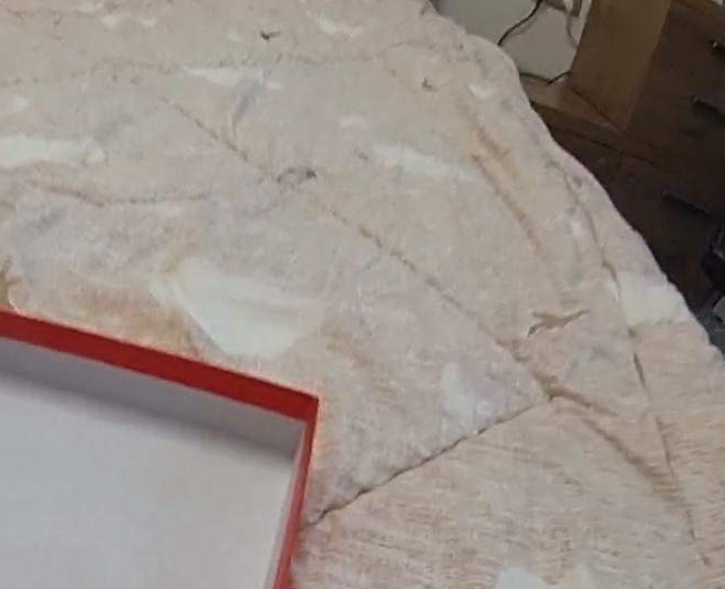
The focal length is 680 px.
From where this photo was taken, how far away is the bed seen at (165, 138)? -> Close to 59.1 centimetres.
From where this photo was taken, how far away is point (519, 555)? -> Close to 29.5 centimetres.
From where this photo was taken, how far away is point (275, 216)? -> Close to 50.7 centimetres.
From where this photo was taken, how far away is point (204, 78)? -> Close to 75.8 centimetres.
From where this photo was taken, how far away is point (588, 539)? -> Close to 31.3 centimetres.
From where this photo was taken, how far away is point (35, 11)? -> Close to 90.6 centimetres.
